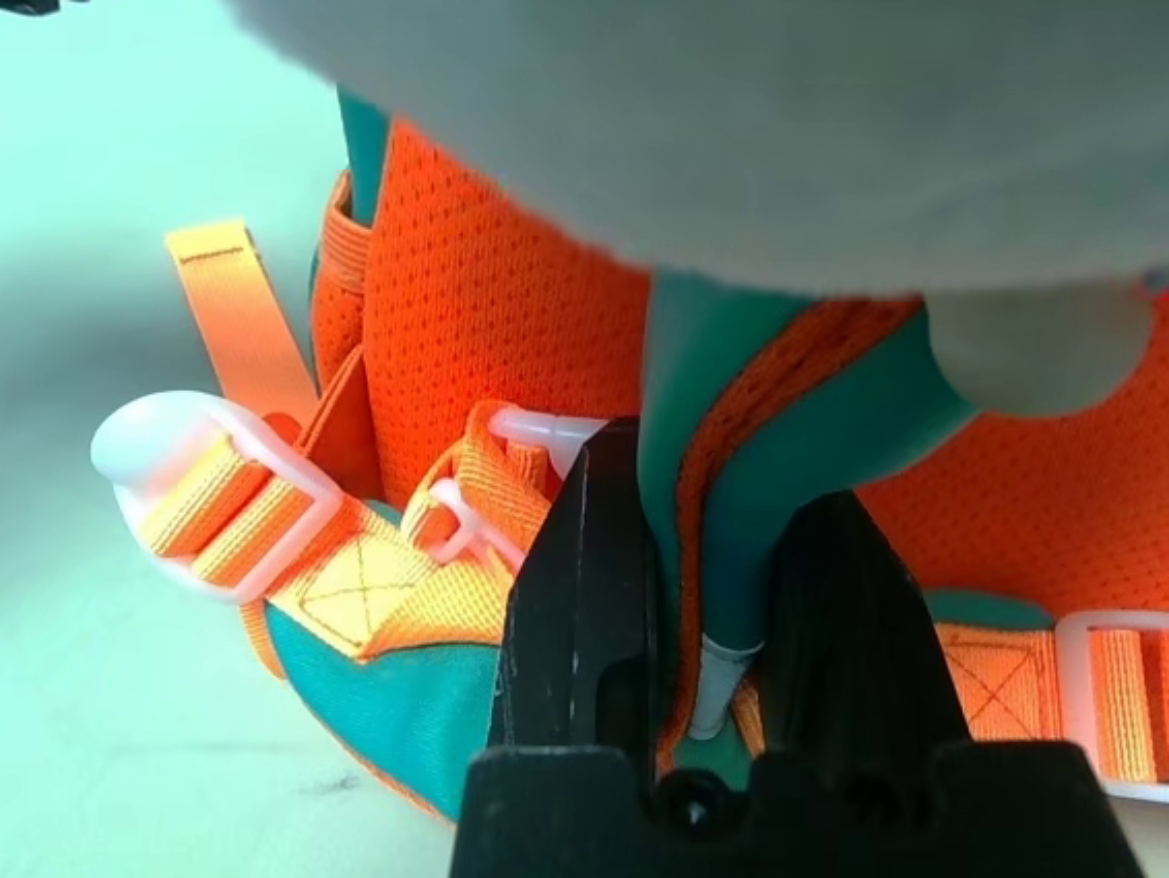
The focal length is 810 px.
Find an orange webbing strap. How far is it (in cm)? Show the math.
Pixel: (257, 360)
Edge pixels: (204, 342), (279, 311)
Size in the image = √((279 − 204)² + (342 − 311)²) = 81 px
True size ≈ 2.5 cm
Depth = focal length × true size / size in the image = 810 × 2.5 / 81 = 25.0 cm
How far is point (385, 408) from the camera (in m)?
0.15
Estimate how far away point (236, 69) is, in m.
0.39
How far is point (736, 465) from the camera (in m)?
0.09
